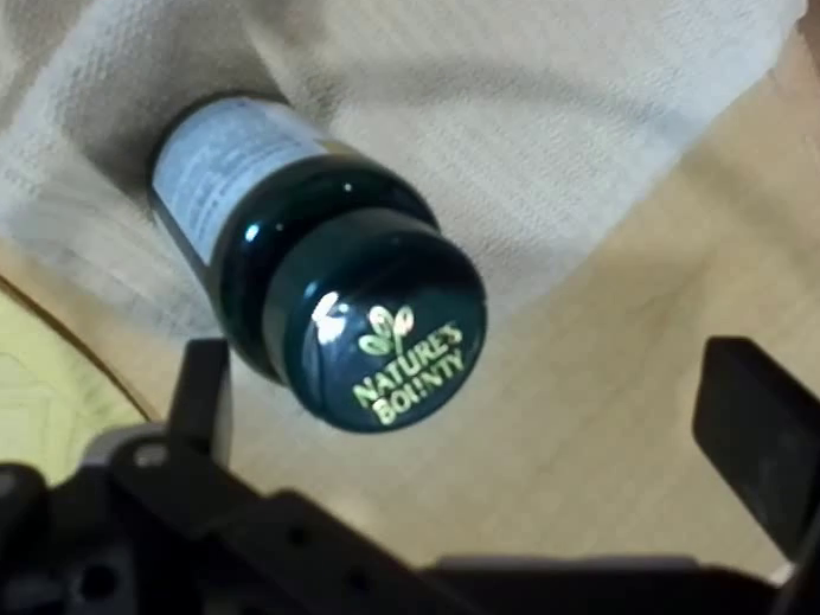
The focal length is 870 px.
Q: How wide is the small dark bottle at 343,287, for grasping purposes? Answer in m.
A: 0.047 m
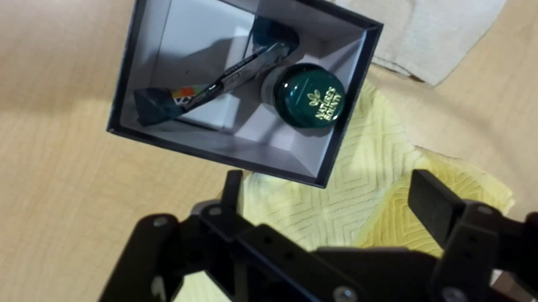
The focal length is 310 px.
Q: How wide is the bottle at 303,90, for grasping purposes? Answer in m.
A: 0.045 m
